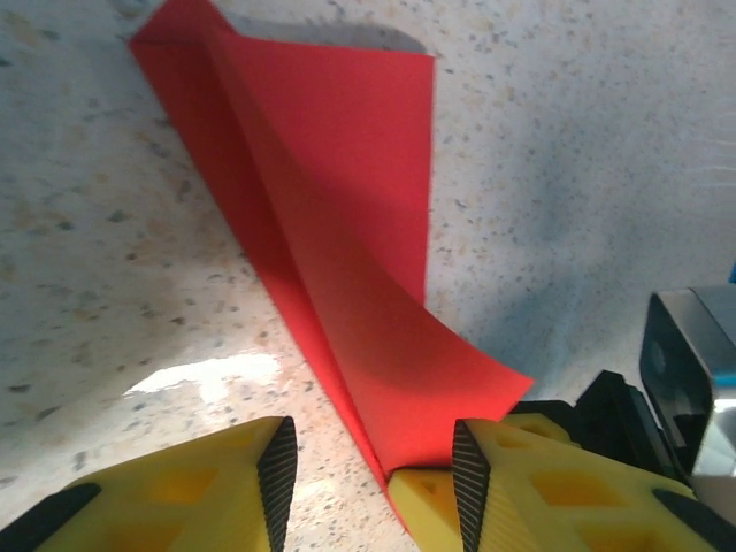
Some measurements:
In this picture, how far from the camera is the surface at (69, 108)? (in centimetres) Roughly 7.8 centimetres.
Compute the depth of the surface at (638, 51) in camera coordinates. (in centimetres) The camera is 21.3 centimetres from the surface at (638, 51).
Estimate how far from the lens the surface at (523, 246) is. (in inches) 7.6 inches, roughly.
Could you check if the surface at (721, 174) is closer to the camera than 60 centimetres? yes
